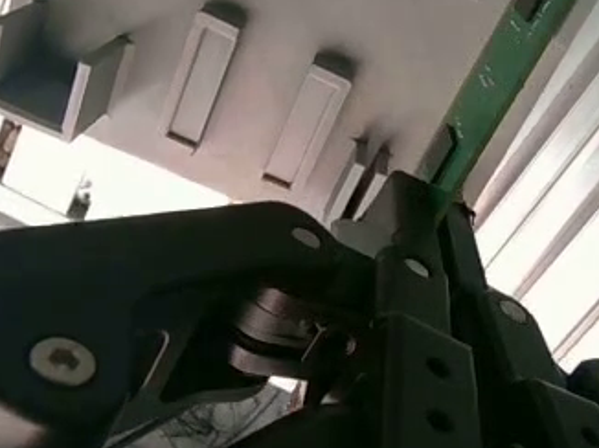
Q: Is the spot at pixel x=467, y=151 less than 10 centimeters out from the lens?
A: nope
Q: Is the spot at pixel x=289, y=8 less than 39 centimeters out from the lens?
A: yep
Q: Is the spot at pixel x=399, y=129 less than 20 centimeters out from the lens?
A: nope
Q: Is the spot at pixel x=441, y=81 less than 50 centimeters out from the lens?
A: yep
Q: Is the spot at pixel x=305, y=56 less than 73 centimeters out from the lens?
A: yep
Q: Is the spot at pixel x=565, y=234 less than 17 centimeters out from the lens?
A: nope
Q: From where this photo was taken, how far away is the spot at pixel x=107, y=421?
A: around 7.4 centimeters
